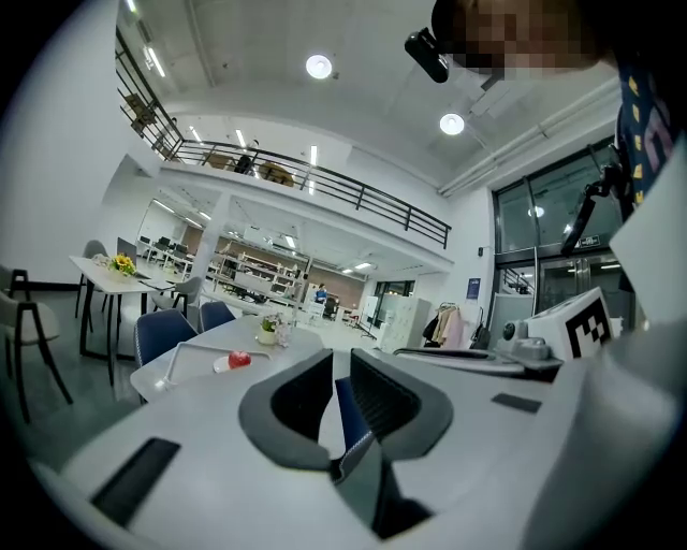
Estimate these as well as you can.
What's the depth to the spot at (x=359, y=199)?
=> 136.0in
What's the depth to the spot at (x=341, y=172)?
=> 144.0in
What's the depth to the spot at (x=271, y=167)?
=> 123.2in
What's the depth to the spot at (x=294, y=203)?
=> 117.4in
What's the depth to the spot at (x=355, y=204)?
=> 132.4in
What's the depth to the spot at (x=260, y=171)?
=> 123.9in
